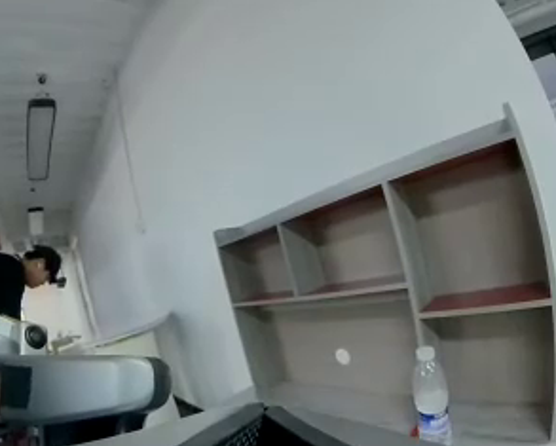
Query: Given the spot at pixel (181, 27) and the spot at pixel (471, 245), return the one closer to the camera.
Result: the spot at pixel (471, 245)
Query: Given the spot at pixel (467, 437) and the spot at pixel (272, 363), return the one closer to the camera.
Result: the spot at pixel (467, 437)
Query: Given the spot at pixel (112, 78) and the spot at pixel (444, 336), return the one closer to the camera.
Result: the spot at pixel (444, 336)
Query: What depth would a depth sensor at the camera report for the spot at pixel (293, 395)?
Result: around 79.1 cm
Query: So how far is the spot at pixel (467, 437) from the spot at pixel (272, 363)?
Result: around 66.0 cm
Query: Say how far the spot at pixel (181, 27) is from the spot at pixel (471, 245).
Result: around 143.1 cm
